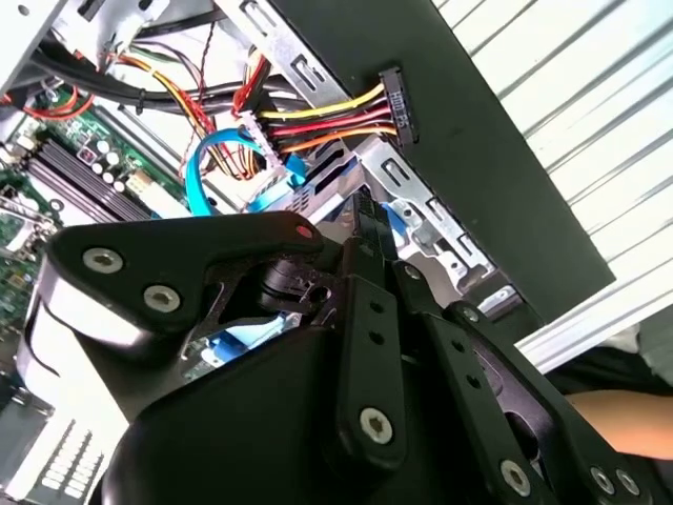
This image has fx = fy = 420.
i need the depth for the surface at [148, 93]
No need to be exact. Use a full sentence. Measured from the camera, the surface at [148, 93] is 24 cm away.
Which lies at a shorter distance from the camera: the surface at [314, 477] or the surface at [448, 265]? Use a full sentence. In this photo, of the surface at [314, 477] and the surface at [448, 265], the one closer to the camera is the surface at [314, 477].
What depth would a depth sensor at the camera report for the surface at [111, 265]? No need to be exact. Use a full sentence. The distance from the camera to the surface at [111, 265] is 7 cm.
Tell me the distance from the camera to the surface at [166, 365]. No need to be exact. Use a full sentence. Seen from the camera, the surface at [166, 365] lies at a depth of 7 cm.
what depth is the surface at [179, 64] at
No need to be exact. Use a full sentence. The distance between the lens and the surface at [179, 64] is 27 cm.
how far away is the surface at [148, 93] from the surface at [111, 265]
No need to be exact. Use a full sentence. The surface at [111, 265] and the surface at [148, 93] sit about 21 cm from each other.
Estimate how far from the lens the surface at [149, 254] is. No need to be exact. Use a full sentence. Looking through the camera, the surface at [149, 254] is about 8 cm away.
